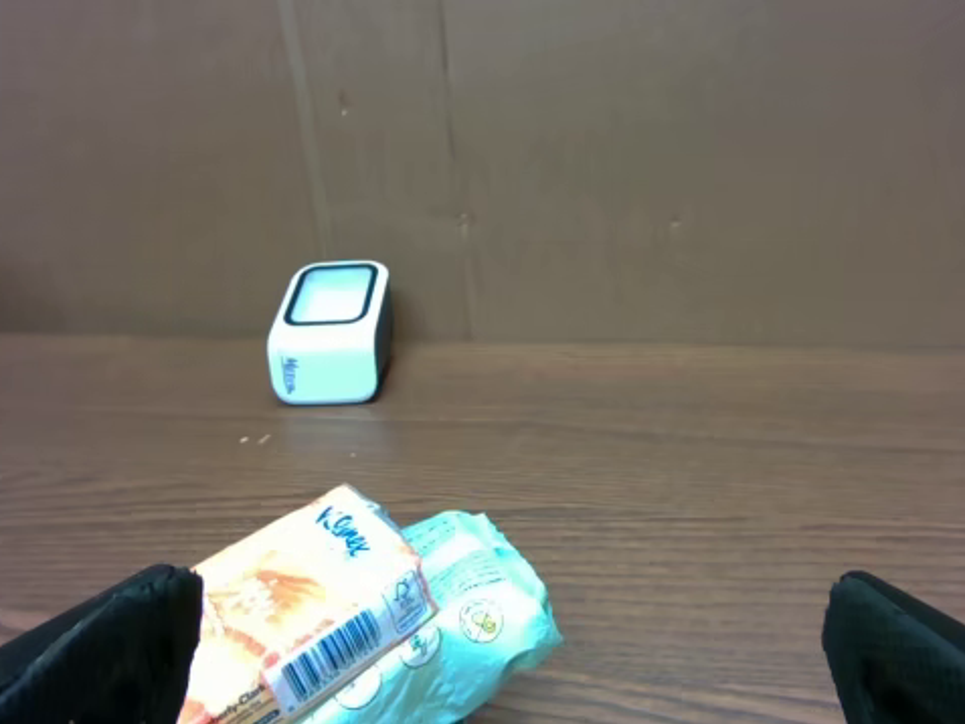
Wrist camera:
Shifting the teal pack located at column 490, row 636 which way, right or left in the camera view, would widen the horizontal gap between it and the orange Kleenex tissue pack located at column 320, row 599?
right

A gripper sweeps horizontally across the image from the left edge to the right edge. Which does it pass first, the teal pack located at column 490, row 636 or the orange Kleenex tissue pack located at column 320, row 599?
the orange Kleenex tissue pack

